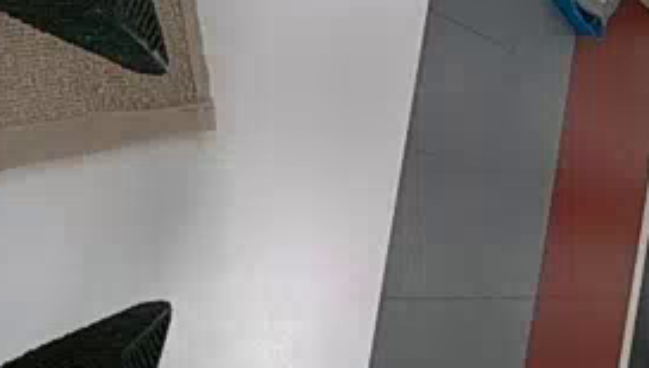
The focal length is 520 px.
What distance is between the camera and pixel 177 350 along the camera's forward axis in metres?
0.271

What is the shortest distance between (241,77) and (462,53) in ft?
4.499

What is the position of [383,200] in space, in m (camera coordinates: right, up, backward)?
(0.040, -0.011, -0.342)

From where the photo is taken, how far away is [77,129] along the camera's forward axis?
0.787 feet

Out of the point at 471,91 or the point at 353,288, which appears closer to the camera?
the point at 353,288

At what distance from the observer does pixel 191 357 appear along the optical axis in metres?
0.276

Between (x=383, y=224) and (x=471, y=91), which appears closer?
(x=383, y=224)

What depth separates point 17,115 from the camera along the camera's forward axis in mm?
228

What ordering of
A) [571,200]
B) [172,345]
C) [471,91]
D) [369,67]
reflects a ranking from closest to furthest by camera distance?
[172,345], [369,67], [471,91], [571,200]

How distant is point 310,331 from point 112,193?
0.464 feet

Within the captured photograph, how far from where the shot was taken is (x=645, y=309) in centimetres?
248.5

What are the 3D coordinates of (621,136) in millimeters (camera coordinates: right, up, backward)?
(1312, 210, -2169)

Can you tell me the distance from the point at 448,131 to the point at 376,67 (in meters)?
1.240

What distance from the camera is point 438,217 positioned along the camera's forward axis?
1530 mm

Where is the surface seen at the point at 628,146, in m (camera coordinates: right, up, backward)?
(1.375, 0.172, -2.216)

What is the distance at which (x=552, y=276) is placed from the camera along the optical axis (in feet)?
6.366

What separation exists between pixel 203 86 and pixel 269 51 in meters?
0.045

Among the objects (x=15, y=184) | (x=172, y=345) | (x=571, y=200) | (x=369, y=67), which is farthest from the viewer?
(x=571, y=200)

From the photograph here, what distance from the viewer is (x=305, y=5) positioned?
298 millimetres

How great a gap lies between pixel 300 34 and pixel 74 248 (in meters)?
0.161

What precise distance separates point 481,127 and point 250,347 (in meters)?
1.446

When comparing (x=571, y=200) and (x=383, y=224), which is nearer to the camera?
(x=383, y=224)

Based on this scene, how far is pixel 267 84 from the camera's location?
0.946 feet
